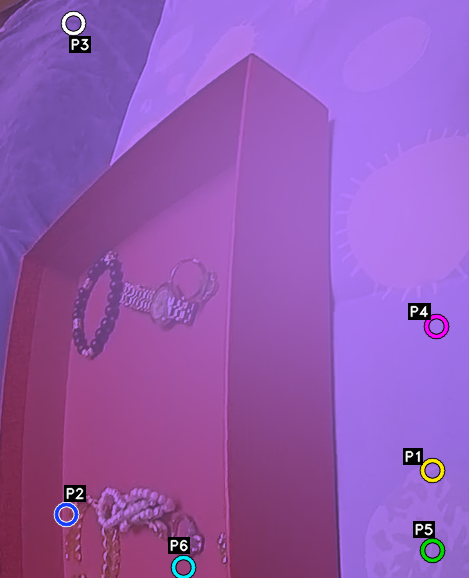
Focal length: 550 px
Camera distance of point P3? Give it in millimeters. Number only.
1010

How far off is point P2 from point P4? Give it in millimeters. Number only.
274

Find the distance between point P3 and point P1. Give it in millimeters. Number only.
1128

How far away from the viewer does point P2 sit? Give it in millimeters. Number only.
331

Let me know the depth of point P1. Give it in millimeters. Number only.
152

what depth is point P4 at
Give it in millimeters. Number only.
169

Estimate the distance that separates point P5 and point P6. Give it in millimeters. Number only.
129

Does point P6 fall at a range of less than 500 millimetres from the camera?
Yes

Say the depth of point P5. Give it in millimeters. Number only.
143

